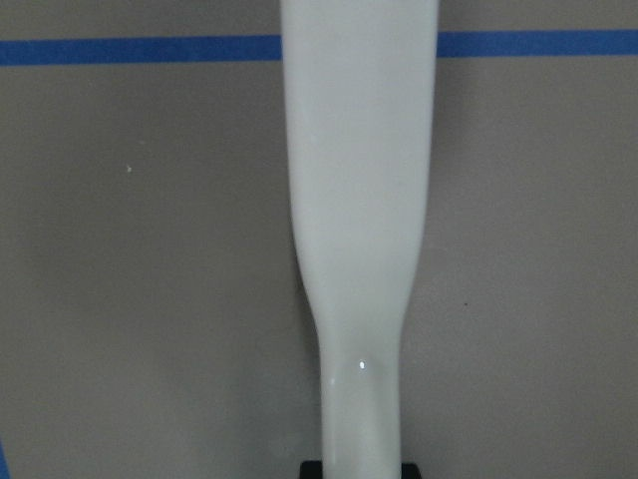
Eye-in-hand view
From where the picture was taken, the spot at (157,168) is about 0.210 metres away.
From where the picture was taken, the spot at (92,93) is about 0.200 metres away.
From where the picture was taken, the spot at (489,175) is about 0.210 metres away.
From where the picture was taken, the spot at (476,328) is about 0.235 metres away.
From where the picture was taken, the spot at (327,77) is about 0.122 metres away.
